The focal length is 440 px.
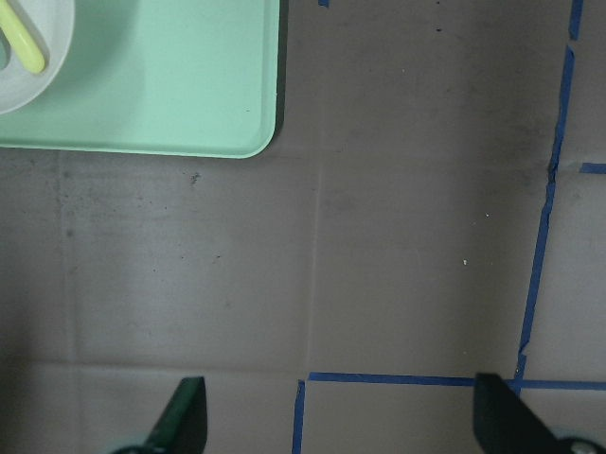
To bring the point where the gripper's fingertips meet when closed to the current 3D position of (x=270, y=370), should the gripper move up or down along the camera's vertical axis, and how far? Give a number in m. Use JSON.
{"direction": "down", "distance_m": 0.094}

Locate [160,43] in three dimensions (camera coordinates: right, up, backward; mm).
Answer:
(-132, 171, -403)

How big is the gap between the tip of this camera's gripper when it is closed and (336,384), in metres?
0.33

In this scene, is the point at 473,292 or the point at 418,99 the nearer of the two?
the point at 418,99

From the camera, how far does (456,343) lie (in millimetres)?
469

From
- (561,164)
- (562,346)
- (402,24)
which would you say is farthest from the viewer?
(562,346)

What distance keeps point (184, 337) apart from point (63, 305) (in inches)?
4.95

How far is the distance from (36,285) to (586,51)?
58.5 cm

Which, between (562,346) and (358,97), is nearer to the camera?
(358,97)

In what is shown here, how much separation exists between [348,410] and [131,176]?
33.5cm

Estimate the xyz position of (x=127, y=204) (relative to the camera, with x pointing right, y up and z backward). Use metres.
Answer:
(-0.173, 0.023, -0.431)

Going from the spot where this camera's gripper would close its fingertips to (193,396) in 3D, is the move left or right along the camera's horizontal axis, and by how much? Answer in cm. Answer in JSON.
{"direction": "left", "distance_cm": 4.6}

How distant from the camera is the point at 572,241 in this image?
0.45 m

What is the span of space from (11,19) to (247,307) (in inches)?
13.30

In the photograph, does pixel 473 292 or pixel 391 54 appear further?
pixel 473 292

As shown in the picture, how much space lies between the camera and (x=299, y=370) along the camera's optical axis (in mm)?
471

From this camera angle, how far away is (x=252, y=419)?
1.576 feet

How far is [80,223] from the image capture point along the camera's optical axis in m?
0.43

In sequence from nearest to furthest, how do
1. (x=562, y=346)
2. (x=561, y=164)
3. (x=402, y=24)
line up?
(x=402, y=24) < (x=561, y=164) < (x=562, y=346)

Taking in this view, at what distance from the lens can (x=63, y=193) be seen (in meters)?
0.43

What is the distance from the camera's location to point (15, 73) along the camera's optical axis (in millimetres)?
404

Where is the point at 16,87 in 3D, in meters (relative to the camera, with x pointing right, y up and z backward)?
(-0.266, 0.131, -0.405)

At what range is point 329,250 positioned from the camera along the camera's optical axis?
1.462ft

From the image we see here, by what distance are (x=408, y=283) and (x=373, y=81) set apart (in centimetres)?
20.4

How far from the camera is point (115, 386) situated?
1.536ft

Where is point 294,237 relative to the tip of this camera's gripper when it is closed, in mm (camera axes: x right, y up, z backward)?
(-22, 48, -282)

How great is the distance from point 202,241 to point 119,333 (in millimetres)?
132
